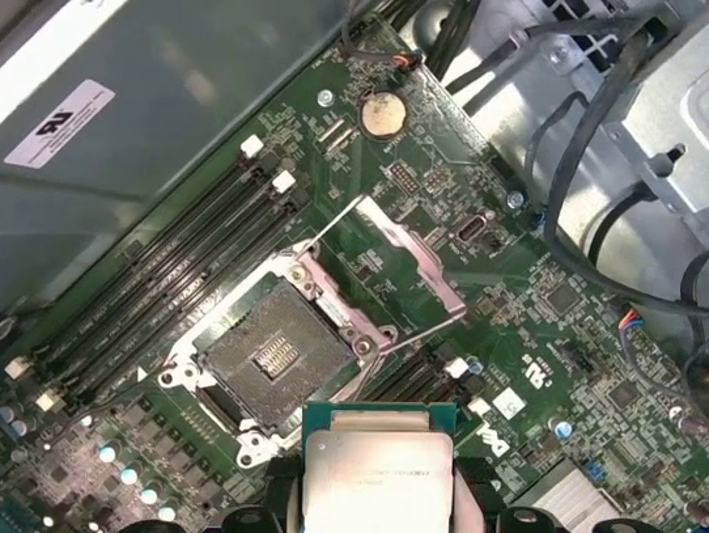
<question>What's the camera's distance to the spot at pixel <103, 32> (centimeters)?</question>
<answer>Approximately 12 centimeters.</answer>
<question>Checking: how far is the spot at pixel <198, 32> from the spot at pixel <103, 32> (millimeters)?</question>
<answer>37 millimeters or so.</answer>
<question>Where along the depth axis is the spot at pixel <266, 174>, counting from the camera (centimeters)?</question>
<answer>Somewhere near 24 centimeters.</answer>
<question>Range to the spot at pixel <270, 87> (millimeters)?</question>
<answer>236 millimeters or so.</answer>
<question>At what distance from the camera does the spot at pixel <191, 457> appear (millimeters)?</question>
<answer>I'd say 252 millimeters.</answer>
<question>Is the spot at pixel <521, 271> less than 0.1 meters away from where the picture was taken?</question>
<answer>No</answer>
